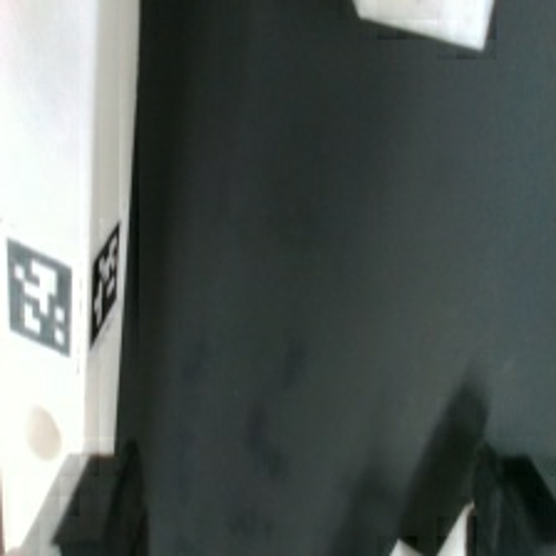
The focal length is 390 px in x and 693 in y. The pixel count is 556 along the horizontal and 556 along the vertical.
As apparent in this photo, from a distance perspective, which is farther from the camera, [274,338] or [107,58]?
[274,338]

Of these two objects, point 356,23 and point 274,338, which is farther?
point 274,338

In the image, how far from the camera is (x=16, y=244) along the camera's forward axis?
120mm

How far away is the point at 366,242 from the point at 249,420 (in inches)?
2.62

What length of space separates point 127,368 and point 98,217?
0.178ft

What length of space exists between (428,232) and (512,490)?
7.4 cm

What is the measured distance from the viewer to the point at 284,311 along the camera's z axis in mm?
153

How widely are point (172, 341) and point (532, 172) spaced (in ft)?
0.45

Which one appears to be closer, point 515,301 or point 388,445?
point 515,301

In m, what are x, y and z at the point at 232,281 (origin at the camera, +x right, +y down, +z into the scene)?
(-0.019, 0.002, 0.151)

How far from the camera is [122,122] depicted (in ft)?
0.42

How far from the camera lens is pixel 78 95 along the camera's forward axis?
0.348 feet

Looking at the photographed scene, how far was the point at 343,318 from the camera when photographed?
0.497ft

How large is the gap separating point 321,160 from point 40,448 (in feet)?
0.38

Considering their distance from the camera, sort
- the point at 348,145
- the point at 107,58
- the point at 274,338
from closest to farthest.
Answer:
1. the point at 107,58
2. the point at 348,145
3. the point at 274,338

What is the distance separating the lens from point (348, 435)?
167mm

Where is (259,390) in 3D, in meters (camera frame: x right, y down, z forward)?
(-0.009, 0.028, 0.163)

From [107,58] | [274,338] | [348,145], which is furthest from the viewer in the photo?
[274,338]

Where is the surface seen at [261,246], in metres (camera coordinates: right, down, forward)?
(-0.008, -0.006, 0.146)

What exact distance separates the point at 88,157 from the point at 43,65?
0.02 metres

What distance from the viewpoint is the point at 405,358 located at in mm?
154

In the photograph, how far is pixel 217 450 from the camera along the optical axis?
0.17 m

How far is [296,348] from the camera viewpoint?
15.7 centimetres
